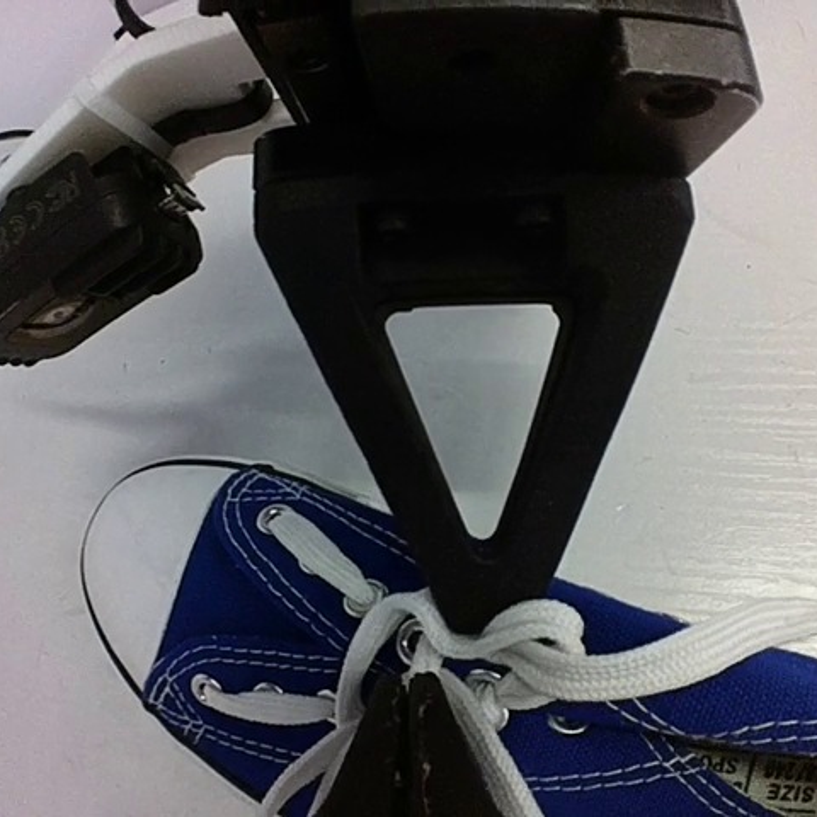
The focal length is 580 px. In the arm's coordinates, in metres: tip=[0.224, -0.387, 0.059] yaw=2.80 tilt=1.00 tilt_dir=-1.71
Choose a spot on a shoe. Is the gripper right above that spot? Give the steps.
Shoe: at (252, 594)
Going straight down, the gripper lands at: (480, 694)
Error right in the image ≈ -0.045 m
Error up in the image ≈ 0.022 m
Image right, in the arm's axes = (cos(yaw), sin(yaw)) = (cos(2.80), sin(2.80)) = (-0.942, 0.335)
Image up, in the arm's axes = (-sin(yaw), cos(yaw)) = (-0.335, -0.942)
Move = error right · image right + error up · image up = -0.045 · (-0.942, 0.335) + 0.022 · (-0.335, -0.942) = (0.035, -0.036) m
New position = tip + move = (0.224, -0.387) + (0.035, -0.036) = (0.259, -0.423) m
Distance to move = √(0.035² + (-0.036)²) = 0.050 m
Lined up (within 0.02 m)? 0.050 ≥ 0.02, so no
